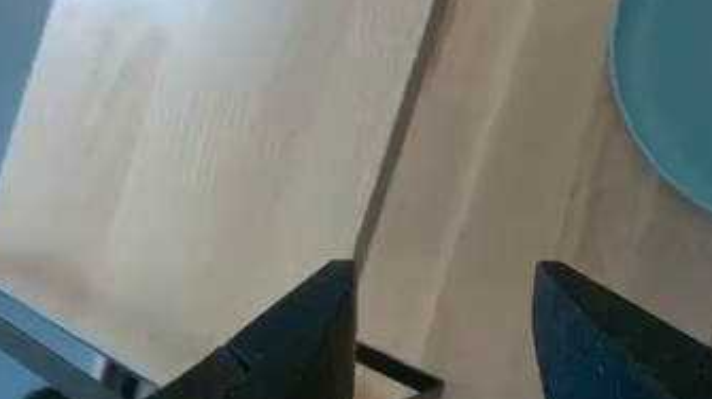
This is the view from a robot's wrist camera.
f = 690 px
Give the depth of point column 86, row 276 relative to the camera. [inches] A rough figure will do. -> 12 in
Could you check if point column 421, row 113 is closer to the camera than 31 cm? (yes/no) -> no
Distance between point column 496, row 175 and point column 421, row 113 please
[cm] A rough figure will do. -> 6 cm
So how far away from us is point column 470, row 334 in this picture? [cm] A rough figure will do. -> 37 cm
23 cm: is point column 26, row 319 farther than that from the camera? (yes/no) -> yes
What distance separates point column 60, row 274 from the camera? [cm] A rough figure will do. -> 32 cm
